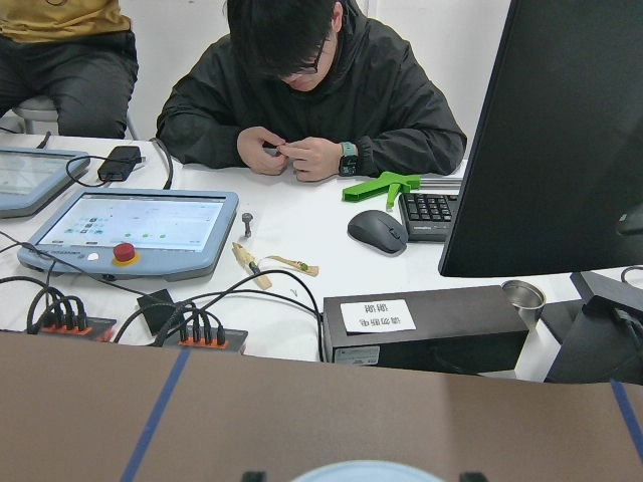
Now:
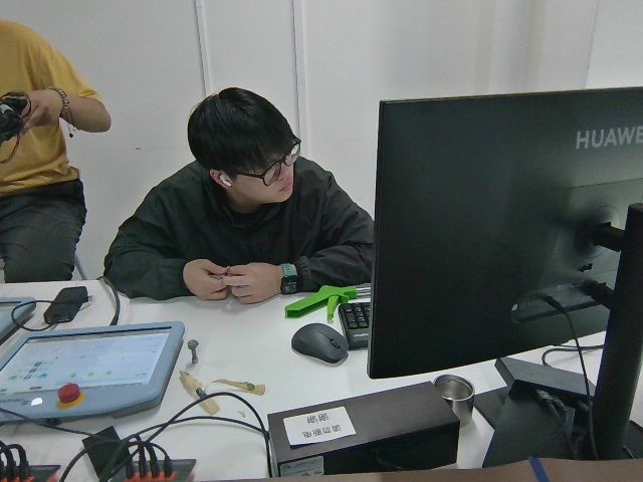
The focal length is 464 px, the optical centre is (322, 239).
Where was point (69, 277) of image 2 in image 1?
[122, 136]
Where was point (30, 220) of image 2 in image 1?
[82, 71]
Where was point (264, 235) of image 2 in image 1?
[325, 109]
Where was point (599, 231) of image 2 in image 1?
out of view
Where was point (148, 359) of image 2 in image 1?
[201, 228]
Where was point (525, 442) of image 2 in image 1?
[596, 361]
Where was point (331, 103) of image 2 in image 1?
out of view
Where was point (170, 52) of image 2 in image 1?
out of view
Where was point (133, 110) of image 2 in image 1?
out of view
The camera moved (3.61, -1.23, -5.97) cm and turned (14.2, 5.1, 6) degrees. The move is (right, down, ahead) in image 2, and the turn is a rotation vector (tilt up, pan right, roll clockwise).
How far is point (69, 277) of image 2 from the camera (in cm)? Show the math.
Same point in image 1: (122, 136)
Lens distortion: small
Without the rotation = (122, 136) rotated by (-14.2, -5.1, -6) degrees = (71, 275)
Disparity in x = 71 − 69 = 2 px, too small to triangulate
Estimated depth ≈ 126.9 cm
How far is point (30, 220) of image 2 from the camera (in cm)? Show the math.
Same point in image 1: (82, 71)
Lens distortion: small
Without the rotation = (82, 71) rotated by (-14.2, -5.1, -6) degrees = (30, 215)
Disparity in y = 215 − 220 = -5 px, too small to triangulate
Estimated depth ≈ 132.5 cm
